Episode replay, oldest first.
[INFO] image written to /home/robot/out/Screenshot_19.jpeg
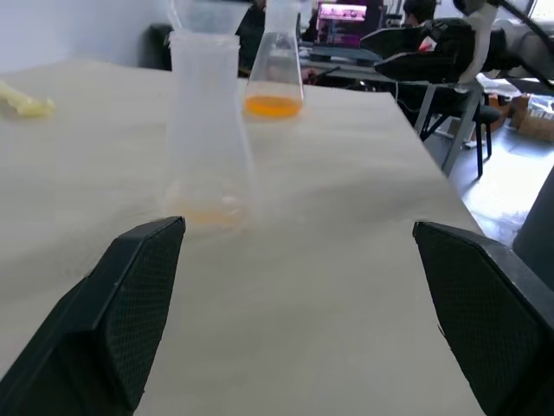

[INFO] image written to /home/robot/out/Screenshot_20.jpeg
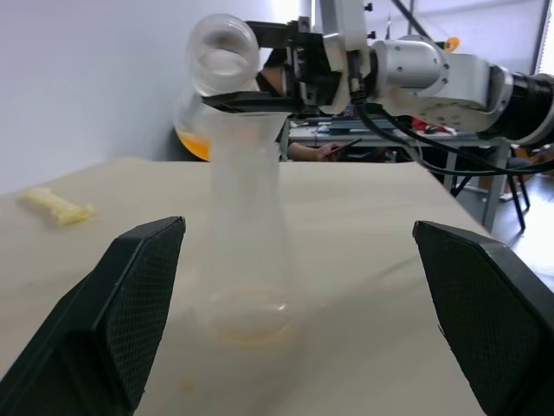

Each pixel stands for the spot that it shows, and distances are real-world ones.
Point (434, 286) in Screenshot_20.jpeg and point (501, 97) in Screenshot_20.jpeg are 27.1 cm apart.
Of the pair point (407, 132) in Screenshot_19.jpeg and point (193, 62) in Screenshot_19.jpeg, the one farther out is point (407, 132) in Screenshot_19.jpeg.
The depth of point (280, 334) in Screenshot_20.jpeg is 23.5 cm.
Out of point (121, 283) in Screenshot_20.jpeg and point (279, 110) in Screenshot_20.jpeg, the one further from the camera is point (279, 110) in Screenshot_20.jpeg.
